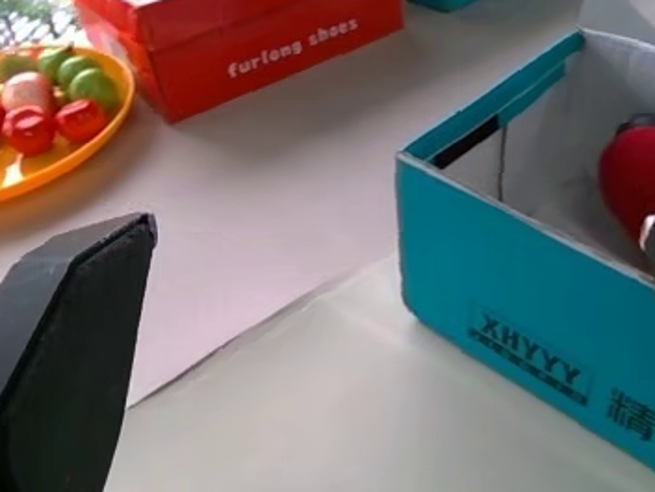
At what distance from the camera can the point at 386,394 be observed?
303 millimetres

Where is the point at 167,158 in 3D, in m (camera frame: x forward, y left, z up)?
(0.467, 0.101, 0.056)

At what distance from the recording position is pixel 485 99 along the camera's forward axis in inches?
11.32

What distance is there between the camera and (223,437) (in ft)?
0.98

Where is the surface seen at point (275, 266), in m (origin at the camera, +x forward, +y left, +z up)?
(0.370, 0.026, -0.010)

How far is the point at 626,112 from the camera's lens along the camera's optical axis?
0.32 m

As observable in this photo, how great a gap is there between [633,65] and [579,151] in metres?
0.05

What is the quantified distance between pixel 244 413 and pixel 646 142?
0.658ft

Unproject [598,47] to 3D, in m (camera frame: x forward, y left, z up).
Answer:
(0.311, -0.117, 0.086)

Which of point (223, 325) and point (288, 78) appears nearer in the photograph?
point (223, 325)

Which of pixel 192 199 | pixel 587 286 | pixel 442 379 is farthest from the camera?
pixel 192 199

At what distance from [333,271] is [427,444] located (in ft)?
0.35

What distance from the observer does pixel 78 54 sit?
20.46 inches

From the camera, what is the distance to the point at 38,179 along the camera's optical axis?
44.7 cm

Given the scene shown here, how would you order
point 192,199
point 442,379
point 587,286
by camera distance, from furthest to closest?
1. point 192,199
2. point 442,379
3. point 587,286

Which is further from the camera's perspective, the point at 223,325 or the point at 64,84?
the point at 64,84

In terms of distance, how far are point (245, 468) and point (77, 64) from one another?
1.075 ft

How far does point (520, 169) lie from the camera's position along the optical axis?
325mm

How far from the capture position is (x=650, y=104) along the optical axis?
0.31 m

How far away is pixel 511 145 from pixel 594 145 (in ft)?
0.17

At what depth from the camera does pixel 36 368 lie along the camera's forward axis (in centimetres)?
6.7

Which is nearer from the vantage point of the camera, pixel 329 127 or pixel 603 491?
pixel 603 491

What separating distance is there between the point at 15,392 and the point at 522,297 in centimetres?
21.6
